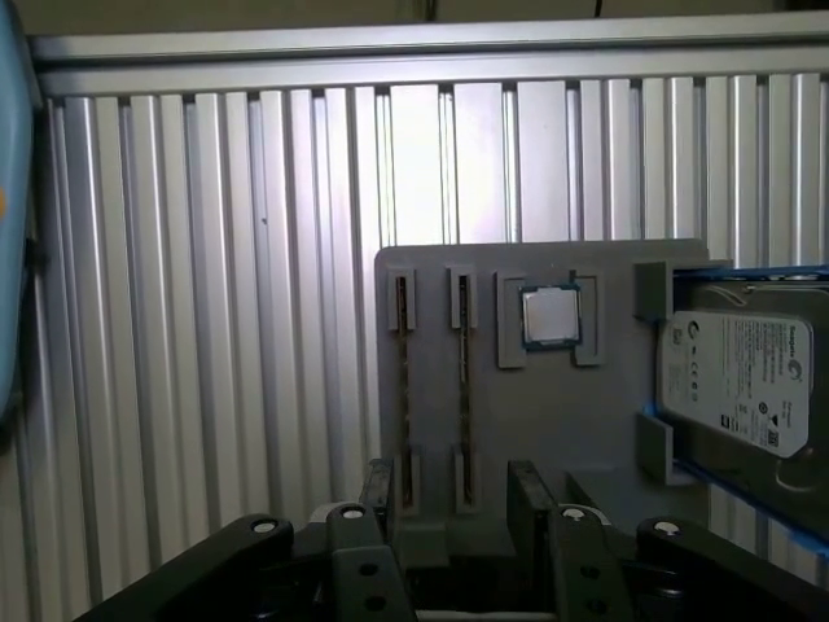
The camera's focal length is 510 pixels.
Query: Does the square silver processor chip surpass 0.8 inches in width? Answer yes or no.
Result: yes
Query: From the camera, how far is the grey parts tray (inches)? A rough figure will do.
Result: 13
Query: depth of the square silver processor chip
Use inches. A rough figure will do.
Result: 12
